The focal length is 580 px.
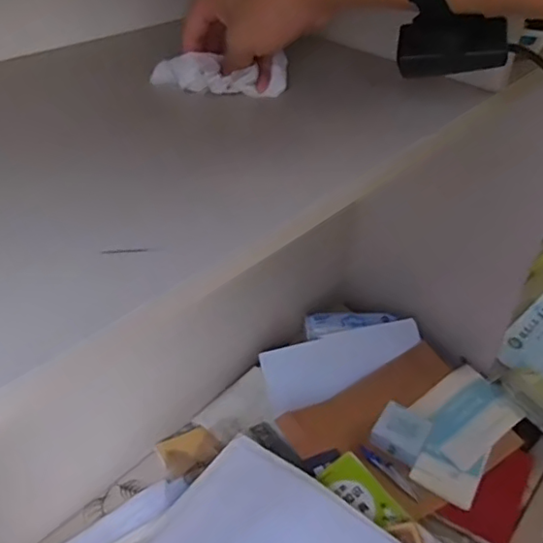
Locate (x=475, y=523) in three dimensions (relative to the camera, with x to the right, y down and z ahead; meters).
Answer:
(0.292, 0.358, 0.854)

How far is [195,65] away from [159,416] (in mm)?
654

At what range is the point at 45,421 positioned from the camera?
2.741 feet

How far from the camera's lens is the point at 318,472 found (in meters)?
0.861

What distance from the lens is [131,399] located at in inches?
36.08

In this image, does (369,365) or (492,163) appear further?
(492,163)

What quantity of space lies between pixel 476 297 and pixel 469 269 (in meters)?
0.065

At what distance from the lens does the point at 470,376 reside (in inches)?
40.33

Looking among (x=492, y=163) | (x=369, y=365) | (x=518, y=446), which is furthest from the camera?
(x=492, y=163)

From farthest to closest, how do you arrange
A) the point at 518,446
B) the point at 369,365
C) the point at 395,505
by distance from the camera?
the point at 369,365
the point at 518,446
the point at 395,505

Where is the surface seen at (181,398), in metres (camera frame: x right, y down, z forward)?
(-0.146, 0.205, 0.967)

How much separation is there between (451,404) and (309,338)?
26.4 centimetres

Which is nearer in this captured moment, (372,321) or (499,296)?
(372,321)

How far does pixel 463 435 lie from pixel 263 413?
0.324 meters

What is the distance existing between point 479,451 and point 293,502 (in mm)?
339

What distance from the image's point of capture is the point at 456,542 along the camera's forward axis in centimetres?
80.0

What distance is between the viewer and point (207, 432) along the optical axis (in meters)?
0.923

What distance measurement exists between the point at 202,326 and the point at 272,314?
0.148 metres

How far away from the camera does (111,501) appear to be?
2.891 ft

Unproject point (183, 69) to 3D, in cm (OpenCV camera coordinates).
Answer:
(-6.8, -15.5, 44.1)

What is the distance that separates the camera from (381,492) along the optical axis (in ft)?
2.671

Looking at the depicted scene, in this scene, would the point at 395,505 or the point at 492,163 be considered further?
the point at 492,163

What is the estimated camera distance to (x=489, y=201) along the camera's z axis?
1.241 m
